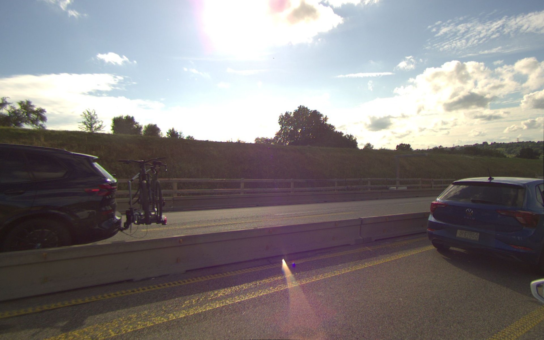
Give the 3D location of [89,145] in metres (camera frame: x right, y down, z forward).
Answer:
(-27.37, -3.75, 41.25)

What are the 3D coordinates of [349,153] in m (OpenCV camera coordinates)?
(20.26, -4.83, 74.52)

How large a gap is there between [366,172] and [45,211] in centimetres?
6701

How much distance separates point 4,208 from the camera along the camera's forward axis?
3764 millimetres

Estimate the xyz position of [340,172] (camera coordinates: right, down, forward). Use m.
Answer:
(14.62, 0.00, 61.51)

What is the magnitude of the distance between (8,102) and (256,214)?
181 ft

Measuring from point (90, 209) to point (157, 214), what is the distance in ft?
3.16

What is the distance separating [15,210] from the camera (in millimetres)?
3783

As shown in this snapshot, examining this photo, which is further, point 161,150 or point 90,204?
point 161,150

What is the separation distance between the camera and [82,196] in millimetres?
4162

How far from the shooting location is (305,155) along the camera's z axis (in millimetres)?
62976

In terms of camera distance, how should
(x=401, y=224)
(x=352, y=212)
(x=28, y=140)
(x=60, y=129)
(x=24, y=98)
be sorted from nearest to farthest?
(x=401, y=224) → (x=352, y=212) → (x=28, y=140) → (x=60, y=129) → (x=24, y=98)

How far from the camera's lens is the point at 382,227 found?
6.33m

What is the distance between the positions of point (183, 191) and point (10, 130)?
48.8 meters

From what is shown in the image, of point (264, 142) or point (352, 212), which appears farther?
point (264, 142)

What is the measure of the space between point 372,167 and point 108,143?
5712cm

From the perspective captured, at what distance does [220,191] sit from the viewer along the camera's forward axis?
6.15 m

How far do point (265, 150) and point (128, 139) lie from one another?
83.7 feet

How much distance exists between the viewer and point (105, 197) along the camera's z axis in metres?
4.33

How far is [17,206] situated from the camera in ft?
12.5

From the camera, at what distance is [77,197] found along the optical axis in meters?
4.15

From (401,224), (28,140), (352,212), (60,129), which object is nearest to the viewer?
(401,224)

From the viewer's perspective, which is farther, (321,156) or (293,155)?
(321,156)
